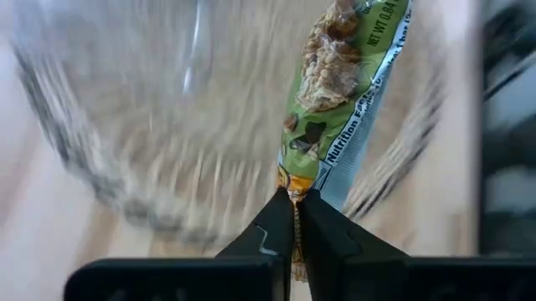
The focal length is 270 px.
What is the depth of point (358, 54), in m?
0.098
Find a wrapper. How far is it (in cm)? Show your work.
Location: (356, 40)
Endpoints: (294, 80), (375, 110)
Apparent size = √((375 − 294)² + (110 − 80)²) = 86 px
Physical size ≈ 3.3 cm
Depth = focal length × physical size ÷ apparent size = 270 × 3.3 ÷ 86 = 10.4 cm
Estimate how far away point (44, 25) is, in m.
0.199
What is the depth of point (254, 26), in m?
0.233
